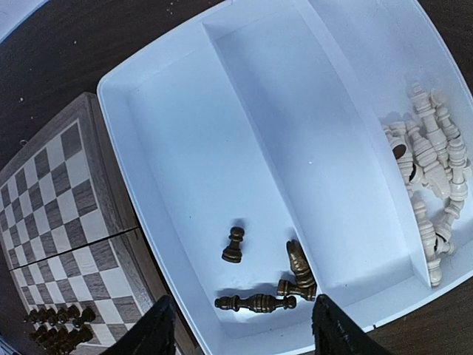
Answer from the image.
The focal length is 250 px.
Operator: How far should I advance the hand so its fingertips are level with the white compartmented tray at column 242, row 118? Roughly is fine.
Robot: About 14 cm, forward only.
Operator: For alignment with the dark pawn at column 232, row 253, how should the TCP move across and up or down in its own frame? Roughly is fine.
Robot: Move 1 cm left and 4 cm down.
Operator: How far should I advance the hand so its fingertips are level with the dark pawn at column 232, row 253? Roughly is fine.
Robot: About 9 cm, forward only.
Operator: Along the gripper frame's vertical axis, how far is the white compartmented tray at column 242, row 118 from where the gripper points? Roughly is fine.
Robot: Move the gripper 5 cm up.
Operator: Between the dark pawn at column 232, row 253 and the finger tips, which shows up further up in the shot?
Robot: The dark pawn at column 232, row 253 is further up in the shot.
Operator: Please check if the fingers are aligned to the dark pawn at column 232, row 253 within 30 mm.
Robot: no
